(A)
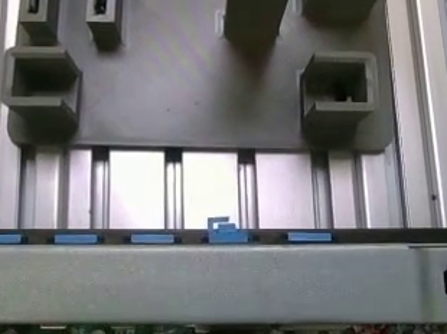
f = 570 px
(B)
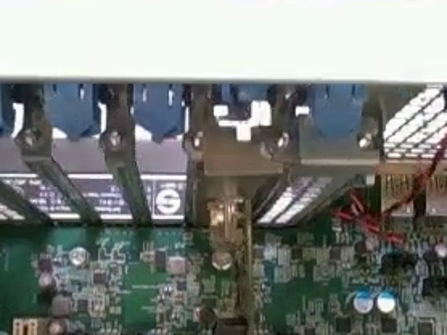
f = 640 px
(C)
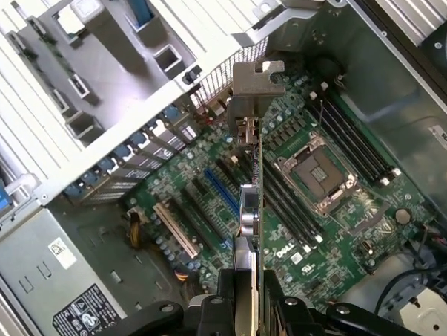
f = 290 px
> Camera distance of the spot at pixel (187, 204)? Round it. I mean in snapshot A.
30 cm.
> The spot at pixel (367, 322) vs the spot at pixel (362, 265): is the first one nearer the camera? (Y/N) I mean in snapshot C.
Y.
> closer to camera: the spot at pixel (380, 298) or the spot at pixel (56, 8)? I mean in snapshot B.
The spot at pixel (56, 8).
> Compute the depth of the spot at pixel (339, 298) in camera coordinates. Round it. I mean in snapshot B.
26 cm.
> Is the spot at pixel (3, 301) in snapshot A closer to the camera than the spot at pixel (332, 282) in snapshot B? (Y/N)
Y.
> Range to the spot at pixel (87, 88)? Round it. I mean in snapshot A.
31 cm.
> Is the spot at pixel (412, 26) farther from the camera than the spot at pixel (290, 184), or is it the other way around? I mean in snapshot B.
The spot at pixel (290, 184).
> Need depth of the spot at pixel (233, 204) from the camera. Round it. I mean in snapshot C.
39 cm.
